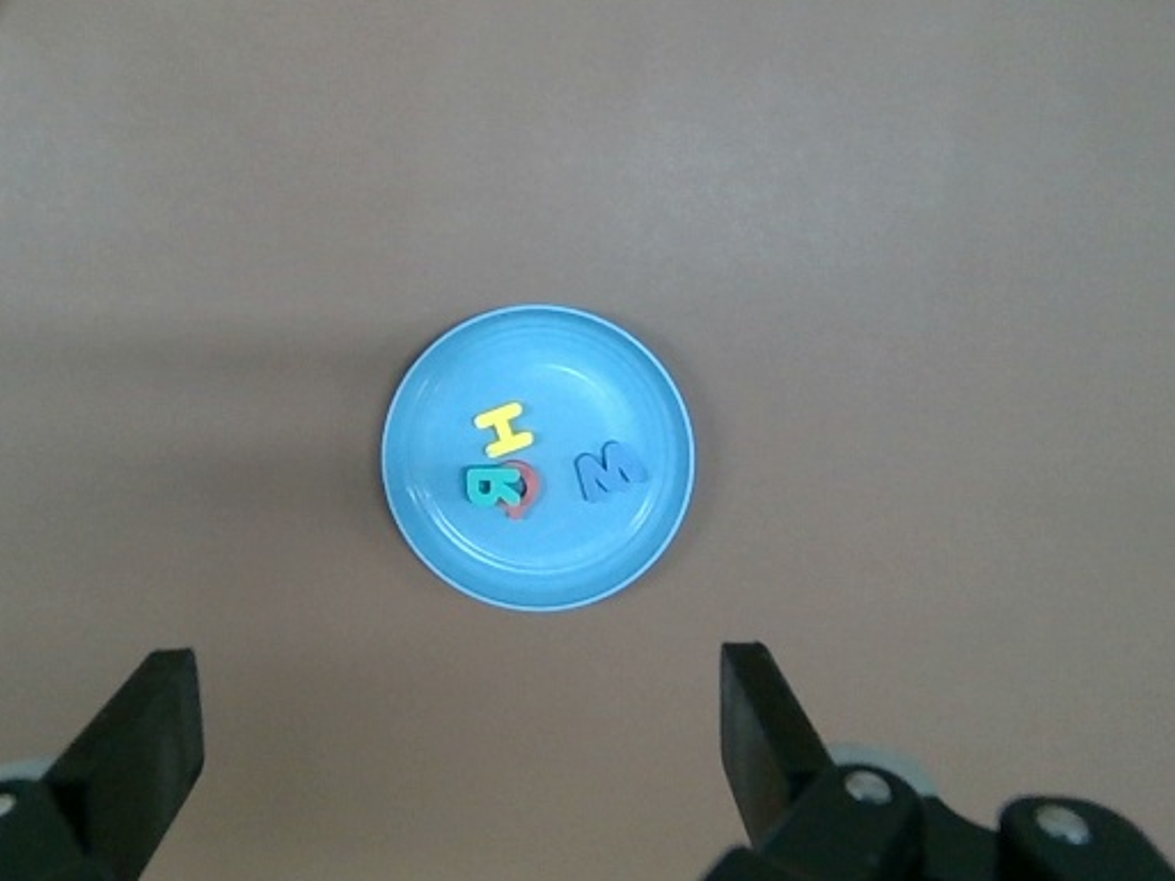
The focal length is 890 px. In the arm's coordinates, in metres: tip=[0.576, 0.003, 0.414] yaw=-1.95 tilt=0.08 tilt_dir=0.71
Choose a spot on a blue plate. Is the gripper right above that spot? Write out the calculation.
Blue plate: pixel (539, 435)
Where the gripper would land: (544, 378)
Error right in the picture ≈ -0.004 m
Error up in the picture ≈ -0.038 m
Picture right, in the arm's axes = (cos(yaw), sin(yaw)) = (cos(-1.95), sin(-1.95)) = (-0.370, -0.929)
Picture up, in the arm's axes = (-sin(yaw), cos(yaw)) = (0.929, -0.370)
Move = error right × picture right + error up × picture up = -0.004 × (-0.370, -0.929) + (-0.038) × (0.929, -0.370) = (-0.034, 0.018) m
New position = tip + move = (0.576, 0.003) + (-0.034, 0.018) = (0.542, 0.021) m
Distance to move = √((-0.034)² + 0.018²) = 0.038 m
Lined up (within 0.02 m)? 0.038 ≥ 0.02, so no
